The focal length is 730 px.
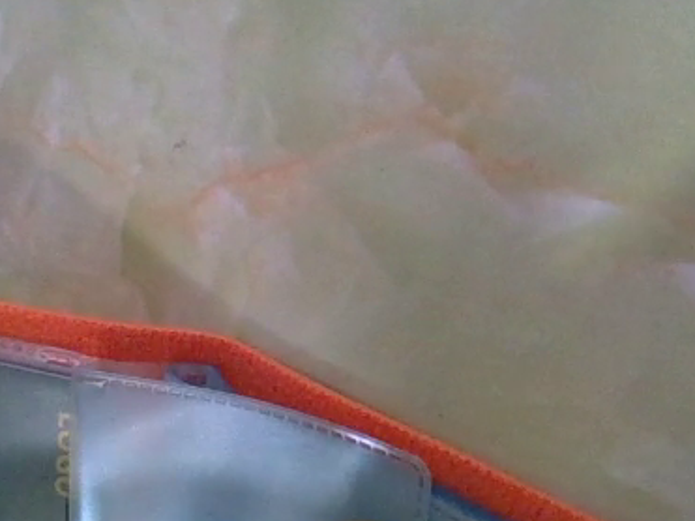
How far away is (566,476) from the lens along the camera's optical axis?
0.083 metres

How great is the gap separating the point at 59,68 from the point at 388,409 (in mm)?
78

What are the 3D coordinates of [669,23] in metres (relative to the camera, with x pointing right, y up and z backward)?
(0.030, 0.022, -0.070)

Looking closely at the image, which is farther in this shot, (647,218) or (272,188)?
(272,188)

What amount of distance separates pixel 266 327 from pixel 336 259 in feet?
0.054

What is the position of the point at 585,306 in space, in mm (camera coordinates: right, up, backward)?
(25, -5, -79)

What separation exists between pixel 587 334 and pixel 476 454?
2.1 centimetres

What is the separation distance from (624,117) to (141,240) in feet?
0.244

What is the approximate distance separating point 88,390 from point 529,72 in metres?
0.073

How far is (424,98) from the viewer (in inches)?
3.34

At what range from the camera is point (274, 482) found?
9.7cm

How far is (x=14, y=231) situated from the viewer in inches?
5.29

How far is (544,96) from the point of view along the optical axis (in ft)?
0.254

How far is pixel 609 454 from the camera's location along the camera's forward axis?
0.080 metres

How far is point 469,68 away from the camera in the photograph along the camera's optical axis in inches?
3.20

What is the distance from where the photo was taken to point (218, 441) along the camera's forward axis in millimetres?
99

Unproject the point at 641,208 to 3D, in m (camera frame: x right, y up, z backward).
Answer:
(0.030, 0.005, -0.074)

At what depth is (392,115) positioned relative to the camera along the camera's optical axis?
8.7 cm

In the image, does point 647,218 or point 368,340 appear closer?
point 647,218

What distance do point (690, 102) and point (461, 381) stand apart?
0.040 m
